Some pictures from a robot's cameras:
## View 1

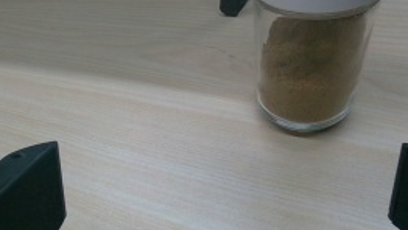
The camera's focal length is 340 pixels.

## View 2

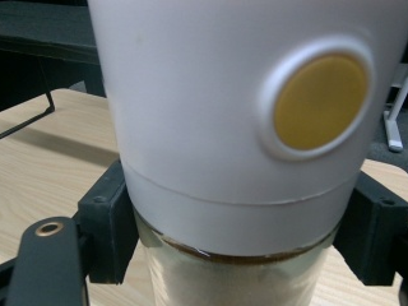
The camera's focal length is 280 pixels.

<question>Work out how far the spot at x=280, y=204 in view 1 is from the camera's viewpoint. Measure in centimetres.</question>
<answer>15.4 cm</answer>
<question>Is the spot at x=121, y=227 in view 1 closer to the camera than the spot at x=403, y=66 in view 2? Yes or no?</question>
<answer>yes</answer>
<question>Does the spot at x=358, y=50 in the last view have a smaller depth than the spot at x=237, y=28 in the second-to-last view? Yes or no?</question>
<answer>yes</answer>
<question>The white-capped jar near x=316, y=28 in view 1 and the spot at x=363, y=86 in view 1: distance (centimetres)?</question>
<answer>7.8 cm</answer>
